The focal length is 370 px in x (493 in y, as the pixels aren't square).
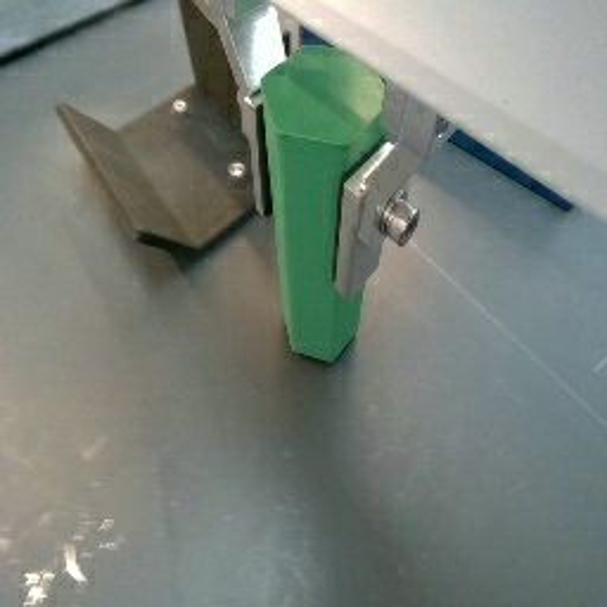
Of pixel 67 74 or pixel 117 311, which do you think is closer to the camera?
pixel 117 311

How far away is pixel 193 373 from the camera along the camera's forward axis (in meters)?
0.19

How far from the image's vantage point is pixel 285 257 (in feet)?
0.48

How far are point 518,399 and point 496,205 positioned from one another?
0.10m

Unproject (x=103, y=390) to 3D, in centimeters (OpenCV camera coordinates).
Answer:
(-9.9, 3.3, 18.8)

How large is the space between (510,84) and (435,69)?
0.048ft

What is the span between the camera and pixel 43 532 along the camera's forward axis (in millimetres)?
160

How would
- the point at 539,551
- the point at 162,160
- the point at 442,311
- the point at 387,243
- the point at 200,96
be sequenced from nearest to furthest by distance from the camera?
the point at 539,551
the point at 442,311
the point at 387,243
the point at 162,160
the point at 200,96

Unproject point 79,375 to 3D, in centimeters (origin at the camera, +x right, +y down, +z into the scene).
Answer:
(-11.4, 2.9, 19.2)

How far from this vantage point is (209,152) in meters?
0.26

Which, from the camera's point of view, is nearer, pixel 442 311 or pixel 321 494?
pixel 321 494

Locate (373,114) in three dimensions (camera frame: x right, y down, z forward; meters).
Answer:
(0.024, -0.045, 0.117)

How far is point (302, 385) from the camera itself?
0.18m

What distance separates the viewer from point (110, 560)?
15.3 cm

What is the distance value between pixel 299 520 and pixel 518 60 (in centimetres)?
14.3

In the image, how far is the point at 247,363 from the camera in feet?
0.63

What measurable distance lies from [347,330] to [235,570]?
9.3cm

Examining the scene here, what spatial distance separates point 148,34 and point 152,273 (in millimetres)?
229

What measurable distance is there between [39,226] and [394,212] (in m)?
0.24

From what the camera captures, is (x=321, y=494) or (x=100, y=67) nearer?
(x=321, y=494)

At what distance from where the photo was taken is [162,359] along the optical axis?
0.639ft

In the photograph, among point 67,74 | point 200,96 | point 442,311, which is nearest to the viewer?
point 442,311

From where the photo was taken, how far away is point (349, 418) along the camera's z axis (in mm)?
176
